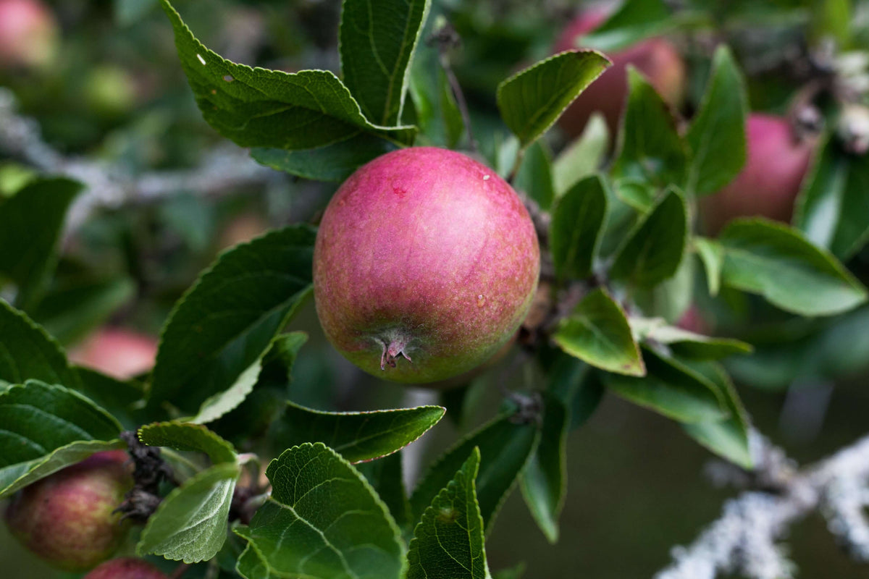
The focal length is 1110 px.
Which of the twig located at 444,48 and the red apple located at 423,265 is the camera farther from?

the twig

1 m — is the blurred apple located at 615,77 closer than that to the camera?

yes

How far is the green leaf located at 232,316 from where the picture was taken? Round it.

0.34 m

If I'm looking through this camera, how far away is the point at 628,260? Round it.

0.37 m

